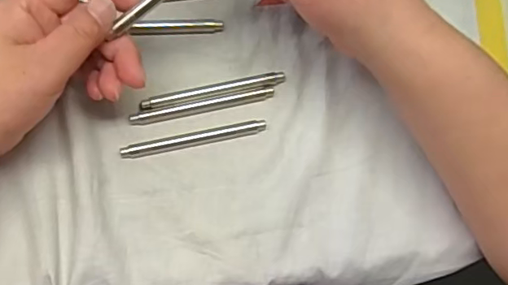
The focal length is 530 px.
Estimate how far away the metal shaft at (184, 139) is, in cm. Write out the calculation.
Endpoints: (119, 154), (267, 125)
Actual size ~ 9.7 cm
Size in pixels = sqrt((267 - 119)**2 + (154 - 125)**2) = 151 px
Distance = focal length * actual size / size in pixels = 530 * 9.7 / 151 = 34.0 cm
